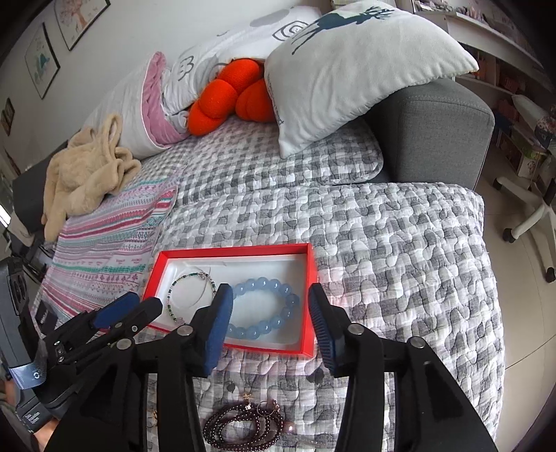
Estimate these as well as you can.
Query: Estimate the real-world distance between the point at column 343, row 150 and the point at column 342, row 89. Report lengths in centimeters. Tell me briefly.
Result: About 12 cm, straight-line.
Query: Say how far the point at column 269, row 325 is from the point at column 249, row 393. Report lengths in centimeters. Tell me briefly.
Result: Roughly 8 cm.
Query: Looking at this photo, what's the depth of the point at column 343, row 150 (centimeters)? Tell me briefly.
Result: Around 35 cm.
Query: checking depth order, the point at column 410, row 248 or the point at column 254, row 108 nearer the camera? Tell me briefly.
Result: The point at column 410, row 248, I think.
Query: does the point at column 269, row 325 sit further than 20 cm away from the lens
Result: no
Query: Say the depth of the point at column 160, row 209. Report lengths in centimeters. Tell me briefly.
Result: It's roughly 45 cm from the lens.
Query: Which of the two, the point at column 342, row 89 or the point at column 249, row 393, is further from the camera? Tell me briefly.
Result: The more distant is the point at column 342, row 89.
